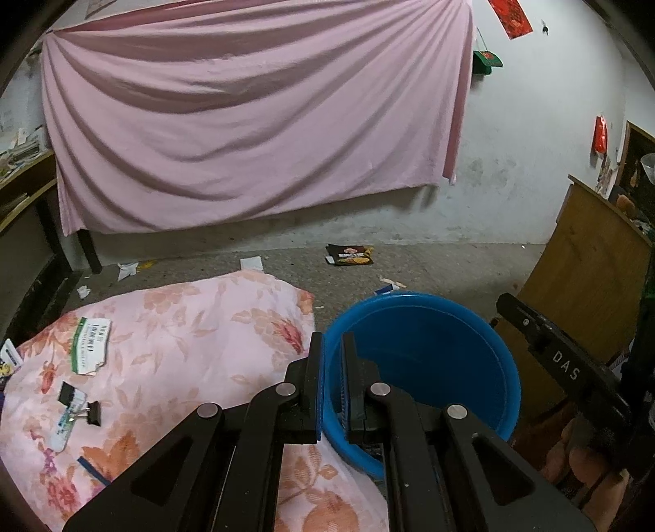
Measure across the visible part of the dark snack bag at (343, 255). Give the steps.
True size ≈ 22.2 cm
Opposite edges: (327, 255), (371, 255)
Apparent size = 371 - 327 = 44 px
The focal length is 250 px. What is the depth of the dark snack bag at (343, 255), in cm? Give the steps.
Distance from the camera = focal length × true size / apparent size = 250 × 22.2 / 44 = 126.1 cm
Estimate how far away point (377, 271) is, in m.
1.151
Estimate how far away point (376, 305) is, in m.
0.350
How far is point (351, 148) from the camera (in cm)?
88.3
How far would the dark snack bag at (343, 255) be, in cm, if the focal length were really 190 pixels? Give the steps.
Distance from the camera = focal length × true size / apparent size = 190 × 22.2 / 44 = 95.9 cm
